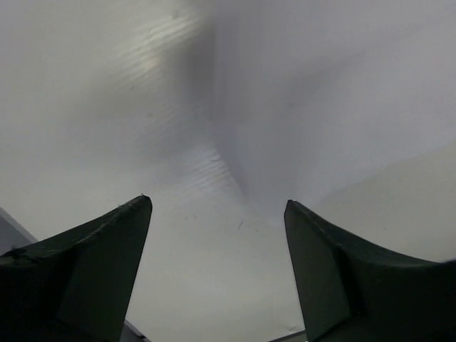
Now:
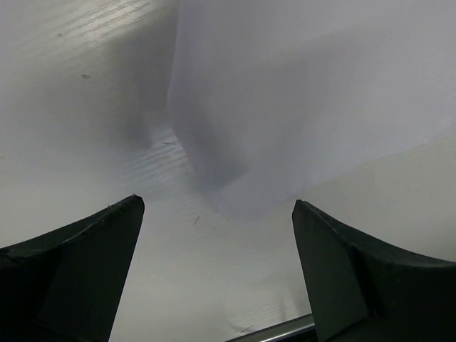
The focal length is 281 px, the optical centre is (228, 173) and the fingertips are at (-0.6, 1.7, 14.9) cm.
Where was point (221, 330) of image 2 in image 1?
[270, 327]
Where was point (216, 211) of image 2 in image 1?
[257, 215]
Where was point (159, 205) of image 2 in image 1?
[209, 211]
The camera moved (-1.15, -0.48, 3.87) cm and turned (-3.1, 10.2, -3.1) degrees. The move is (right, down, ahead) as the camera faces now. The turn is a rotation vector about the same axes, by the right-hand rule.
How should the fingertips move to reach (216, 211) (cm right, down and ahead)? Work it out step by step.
Match in image 1: (257, 215)
Lens distortion: small
Without the rotation = (257, 215) rotated by (3.1, -10.2, 3.1) degrees = (205, 200)
Parallax in x = 205 - 216 = -11 px
Pixels from centre = 205 - 228 = -23 px
Depth = (focal length · move right - pixels from centre · move ahead) / parallax = (281 · (-1.15) - (-23) · 3.87) / (-11) = (-323.15 - (-89.01)) / (-11) = -234.14 / (-11) = 21.3 cm
Right of the camera = (x - centre x) · depth / focal length = (216 - 228) · 21.3 / 281 = -0.9 cm
Down from the camera = (y - centre y) · depth / focal length = (211 - 173) · 21.3 / 281 = 2.9 cm
From the fingertips = (right, down, depth) - fingertips = (-0.9, 2.9, 21.3) - (-0.6, 1.7, 14.9) = (-0.3, 1.2, 6.4) cm
Between the fingers? no
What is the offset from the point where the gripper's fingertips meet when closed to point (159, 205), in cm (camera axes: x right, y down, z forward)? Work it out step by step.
Match in image 1: (209, 211)
Lens distortion: small
Without the rotation = (209, 211) rotated by (3.1, -10.2, 3.1) degrees = (156, 194)
Parallax in y = 194 - 205 = -11 px
Pixels from centre = 194 - 173 = 21 px
Depth = (focal length · move down - pixels from centre · move ahead) / parallax = (281 · (-0.48) - 21 · 3.87) / (-11) = (-134.88 - 81.27) / (-11) = -216.15 / (-11) = 19.7 cm
Right of the camera = (x - centre x) · depth / focal length = (159 - 228) · 19.7 / 281 = -4.8 cm
Down from the camera = (y - centre y) · depth / focal length = (205 - 173) · 19.7 / 281 = 2.2 cm
From the fingertips = (right, down, depth) - fingertips = (-4.8, 2.2, 19.7) - (-0.6, 1.7, 14.9) = (-4.2, 0.5, 4.8) cm
Between the fingers? no
